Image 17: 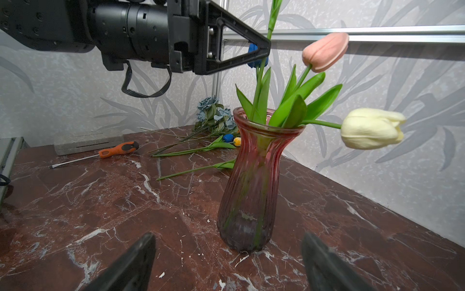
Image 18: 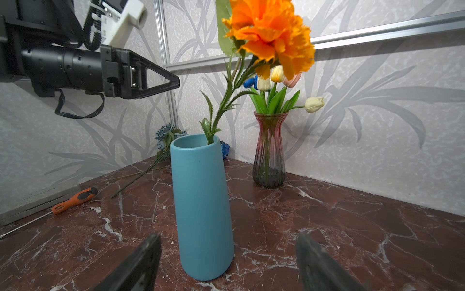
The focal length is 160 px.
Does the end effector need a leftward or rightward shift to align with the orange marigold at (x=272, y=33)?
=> right
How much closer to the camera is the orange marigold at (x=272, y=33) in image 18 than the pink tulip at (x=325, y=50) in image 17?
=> 5.7 cm
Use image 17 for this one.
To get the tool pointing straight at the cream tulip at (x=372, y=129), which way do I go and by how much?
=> right by 12.5 cm, then up by 3.8 cm
